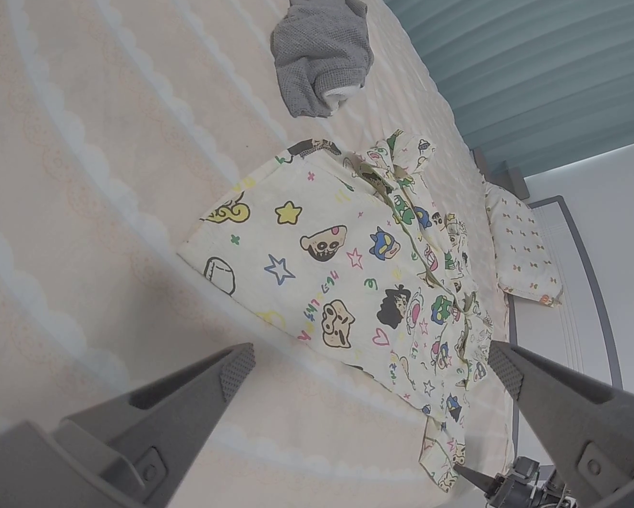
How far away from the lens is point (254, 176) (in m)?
0.205

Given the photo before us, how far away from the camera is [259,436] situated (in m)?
0.160

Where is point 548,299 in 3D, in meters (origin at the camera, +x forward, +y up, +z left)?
(0.805, -0.239, -1.005)

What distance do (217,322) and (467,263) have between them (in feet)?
1.927

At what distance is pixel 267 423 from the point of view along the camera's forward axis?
0.547 ft

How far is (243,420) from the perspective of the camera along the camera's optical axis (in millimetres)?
157

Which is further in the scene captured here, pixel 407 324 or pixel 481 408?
pixel 481 408

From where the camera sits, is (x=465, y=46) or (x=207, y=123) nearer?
(x=207, y=123)

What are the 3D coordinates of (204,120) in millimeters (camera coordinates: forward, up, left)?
(179, 103, 95)

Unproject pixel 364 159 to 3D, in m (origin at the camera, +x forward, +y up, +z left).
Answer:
(0.274, 0.110, -0.053)

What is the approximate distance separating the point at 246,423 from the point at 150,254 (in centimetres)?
12.5

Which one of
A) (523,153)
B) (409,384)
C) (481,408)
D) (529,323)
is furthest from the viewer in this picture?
(523,153)

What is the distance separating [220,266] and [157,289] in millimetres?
44

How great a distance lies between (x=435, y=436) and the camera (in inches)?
11.86

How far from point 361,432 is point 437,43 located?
1.634m

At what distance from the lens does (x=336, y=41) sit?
0.218 m

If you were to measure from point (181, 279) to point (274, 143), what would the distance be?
0.148m

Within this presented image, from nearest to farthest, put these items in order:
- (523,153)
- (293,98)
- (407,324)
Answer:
1. (293,98)
2. (407,324)
3. (523,153)

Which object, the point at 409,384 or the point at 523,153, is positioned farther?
the point at 523,153

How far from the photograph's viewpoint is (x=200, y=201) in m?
0.170

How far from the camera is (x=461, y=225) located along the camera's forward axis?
1.804ft

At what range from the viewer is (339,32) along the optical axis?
8.57 inches

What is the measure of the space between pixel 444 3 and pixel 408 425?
1657mm
